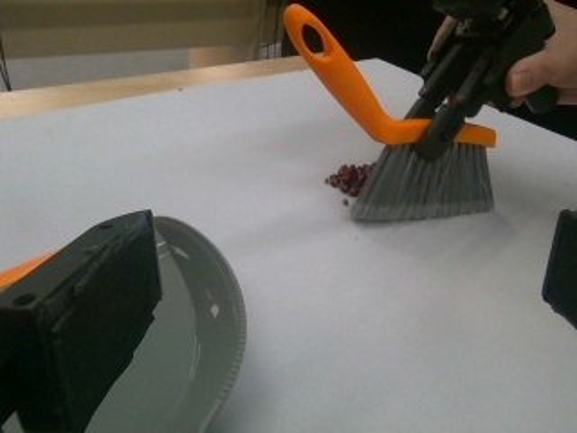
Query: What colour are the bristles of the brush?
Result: The bristles are grey.
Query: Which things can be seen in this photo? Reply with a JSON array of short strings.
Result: ["brush", "small dark red beans or beads", "grey dish with a ridged rim", "black gripper holding the brush", "person's hand", "black gripper jaws at the photo's edges", "pale tabletop"]
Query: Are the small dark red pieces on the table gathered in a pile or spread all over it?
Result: They are mostly gathered in a small pile.
Query: nearer the camera? the spot at pixel (253, 199) or the spot at pixel (348, 365)
Result: The spot at pixel (348, 365)
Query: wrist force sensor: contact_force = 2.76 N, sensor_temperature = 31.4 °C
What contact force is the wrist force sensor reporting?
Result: The wrist force sensor reports a contact force of 2.76 N.
Query: Distance of the spot at (206, 332) from the lens?
Result: 195 mm
